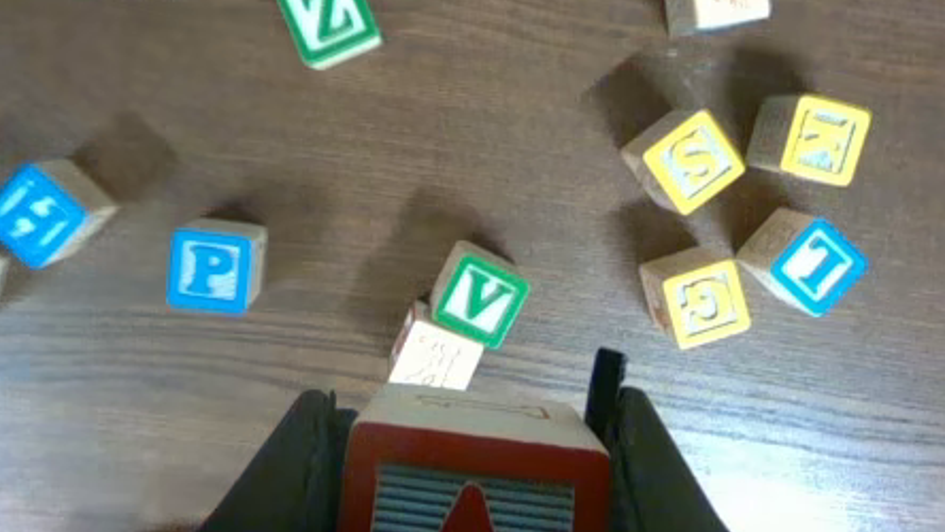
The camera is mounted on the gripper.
How far away from the viewer does the yellow block located at 829,130 sit?
A) 147 mm
B) 271 mm
C) 79 mm
B
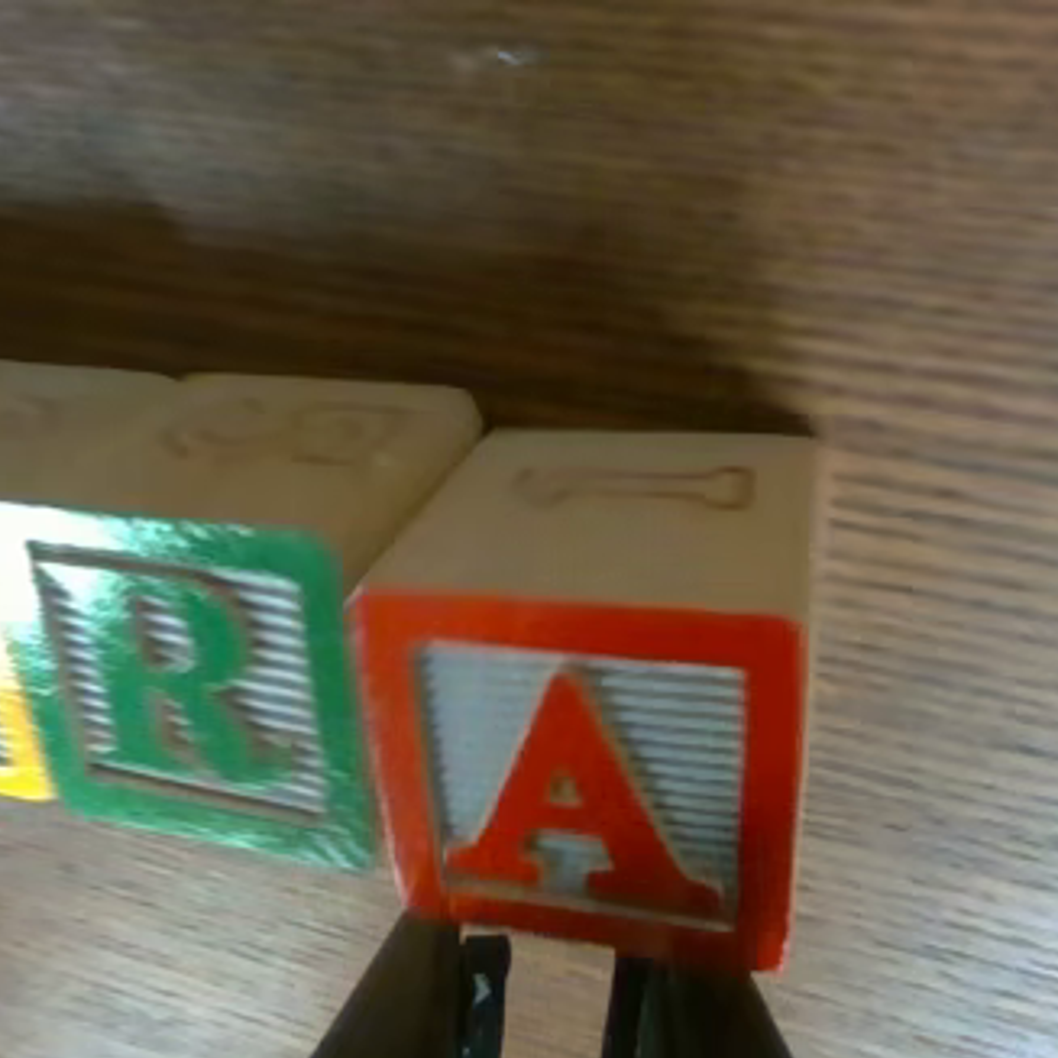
How far away from the viewer does the block located at 580,609 sit?
A) 47 mm
B) 66 mm
C) 33 mm
D) 24 mm
B
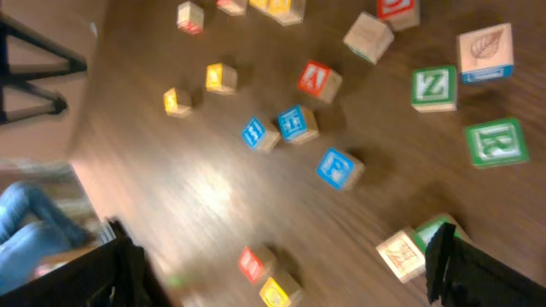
How far away from the viewer does the yellow block located at 215,68 sit?
A) 797 mm
B) 386 mm
C) 186 mm
B
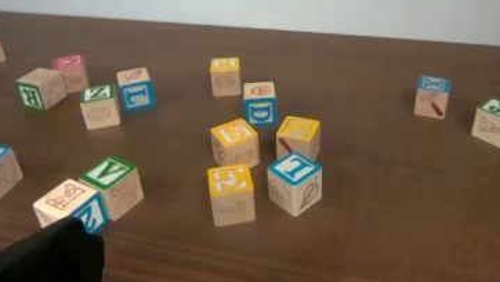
How far away from the viewer does the pale square-edged wooden cube located at 113,177 sit?
A) 656 mm
B) 325 mm
C) 161 mm
B
